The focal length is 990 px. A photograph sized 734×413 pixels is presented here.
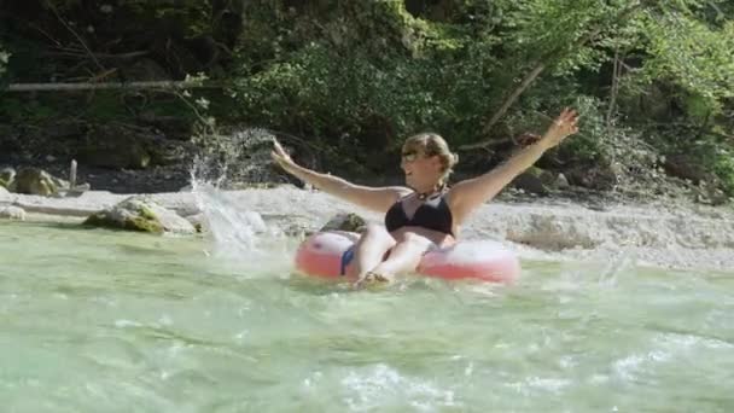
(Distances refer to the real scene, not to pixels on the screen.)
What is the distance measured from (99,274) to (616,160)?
9.49 metres

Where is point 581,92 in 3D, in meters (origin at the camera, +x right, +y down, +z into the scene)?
(3.14, -1.67, 14.57)

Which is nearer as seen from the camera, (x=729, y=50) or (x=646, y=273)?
(x=646, y=273)

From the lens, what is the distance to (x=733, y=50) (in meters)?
13.1

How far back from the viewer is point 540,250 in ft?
29.2

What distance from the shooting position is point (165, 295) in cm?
493

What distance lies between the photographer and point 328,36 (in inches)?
549

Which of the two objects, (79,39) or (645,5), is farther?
(79,39)

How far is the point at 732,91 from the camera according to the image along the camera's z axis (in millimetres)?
13547

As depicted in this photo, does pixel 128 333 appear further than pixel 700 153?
No

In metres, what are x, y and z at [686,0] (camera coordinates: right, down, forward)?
(4.20, -2.71, 13.06)

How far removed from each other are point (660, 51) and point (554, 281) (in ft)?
24.4

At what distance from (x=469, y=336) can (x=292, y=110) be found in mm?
9776

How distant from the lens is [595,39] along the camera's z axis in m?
13.5

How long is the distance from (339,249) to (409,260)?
16.9 inches

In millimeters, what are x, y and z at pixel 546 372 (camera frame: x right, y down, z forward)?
(633, 586, 3508)

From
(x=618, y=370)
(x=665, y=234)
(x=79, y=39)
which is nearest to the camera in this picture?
(x=618, y=370)

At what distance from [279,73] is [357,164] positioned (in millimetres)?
1891

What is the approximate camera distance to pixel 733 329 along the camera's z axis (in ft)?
15.5

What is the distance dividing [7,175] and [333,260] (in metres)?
6.56

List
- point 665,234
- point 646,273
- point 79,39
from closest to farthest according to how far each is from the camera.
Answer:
point 646,273
point 665,234
point 79,39

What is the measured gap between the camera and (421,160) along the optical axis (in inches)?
228

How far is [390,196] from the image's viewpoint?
612cm
